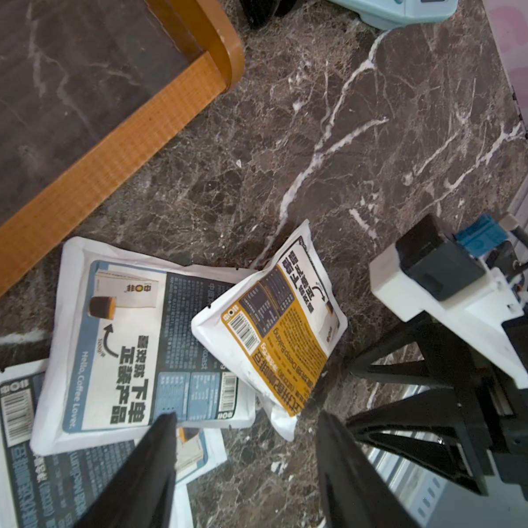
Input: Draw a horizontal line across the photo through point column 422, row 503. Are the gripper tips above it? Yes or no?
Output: yes
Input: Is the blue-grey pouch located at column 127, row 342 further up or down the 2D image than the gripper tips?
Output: up
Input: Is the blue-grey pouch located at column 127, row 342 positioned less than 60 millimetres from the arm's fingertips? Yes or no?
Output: no
